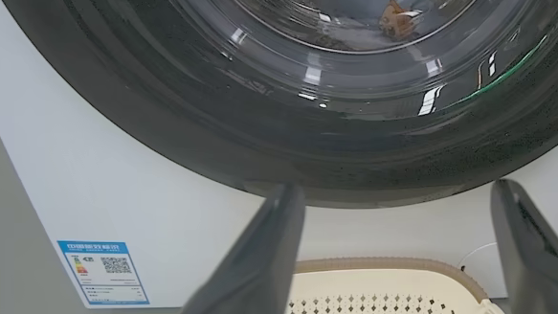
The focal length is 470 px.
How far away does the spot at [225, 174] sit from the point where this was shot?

Roughly 40.5 cm.

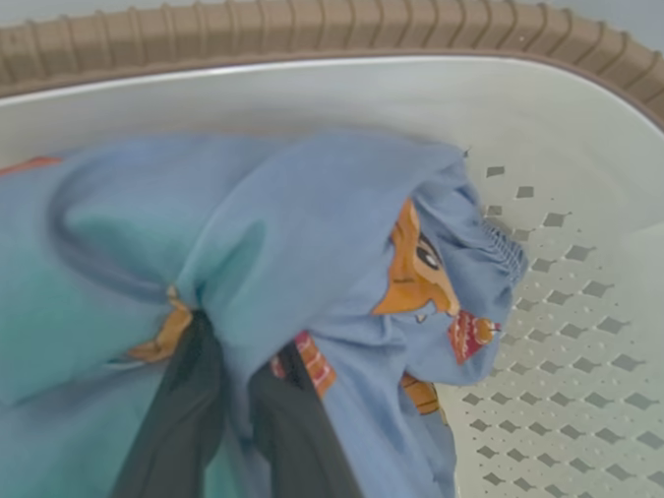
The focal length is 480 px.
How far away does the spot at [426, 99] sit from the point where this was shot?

Roughly 11.2 cm.

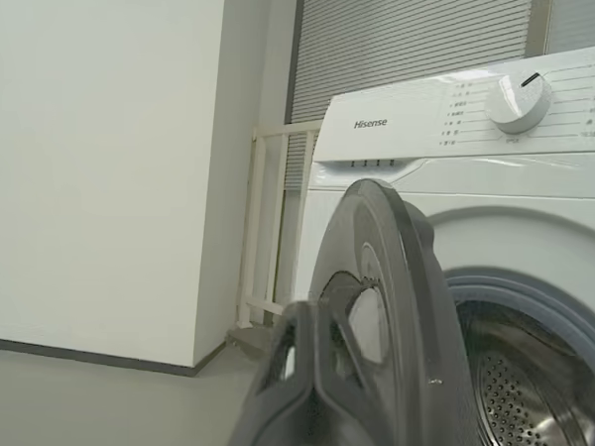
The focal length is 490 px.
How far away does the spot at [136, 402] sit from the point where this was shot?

Roughly 143.6 cm.

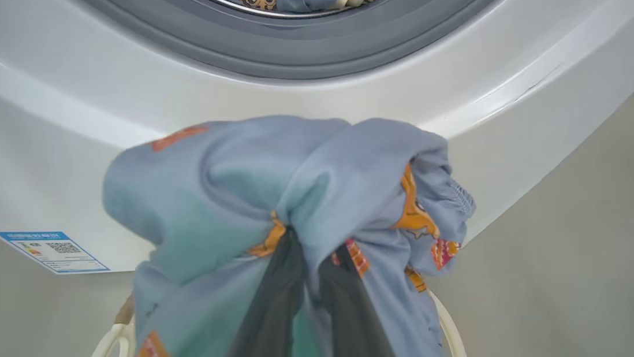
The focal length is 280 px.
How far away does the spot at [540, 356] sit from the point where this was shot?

Roughly 36.7 cm.

